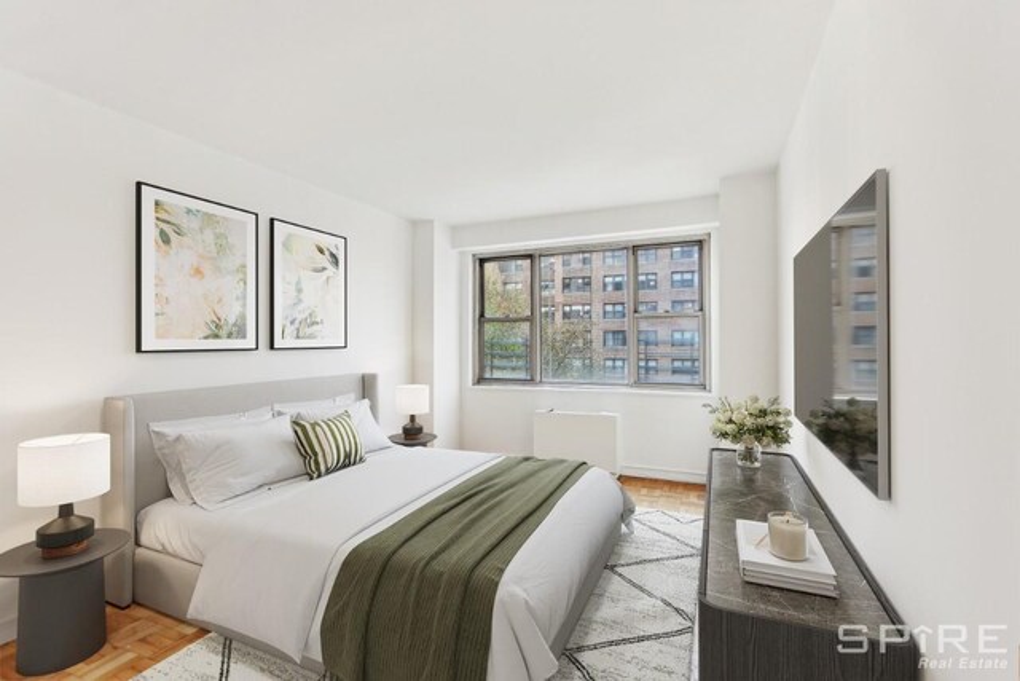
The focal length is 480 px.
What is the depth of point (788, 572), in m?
1.431
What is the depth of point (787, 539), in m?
1.477
